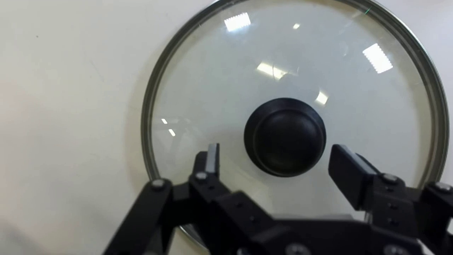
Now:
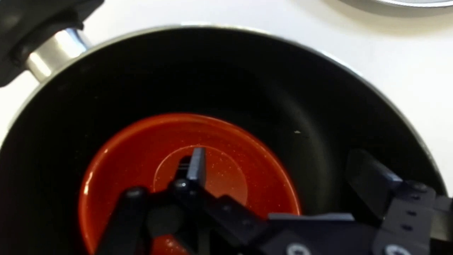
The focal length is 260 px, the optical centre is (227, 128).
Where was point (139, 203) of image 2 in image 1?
on the gripper
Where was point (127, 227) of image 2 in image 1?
on the gripper
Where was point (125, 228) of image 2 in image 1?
on the gripper
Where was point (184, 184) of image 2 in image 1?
on the gripper
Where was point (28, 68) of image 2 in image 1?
out of view
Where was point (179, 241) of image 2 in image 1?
on the gripper
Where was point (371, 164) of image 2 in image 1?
on the gripper
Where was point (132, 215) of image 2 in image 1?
on the gripper
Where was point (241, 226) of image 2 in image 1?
on the gripper
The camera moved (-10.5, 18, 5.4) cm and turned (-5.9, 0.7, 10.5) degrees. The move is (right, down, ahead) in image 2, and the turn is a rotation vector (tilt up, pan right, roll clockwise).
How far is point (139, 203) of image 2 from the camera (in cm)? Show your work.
In image 1: it moves with the camera, so can't triangulate
Depth: about 9.9 cm
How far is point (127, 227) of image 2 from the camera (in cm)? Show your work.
In image 1: it moves with the camera, so can't triangulate
Depth: about 8.8 cm
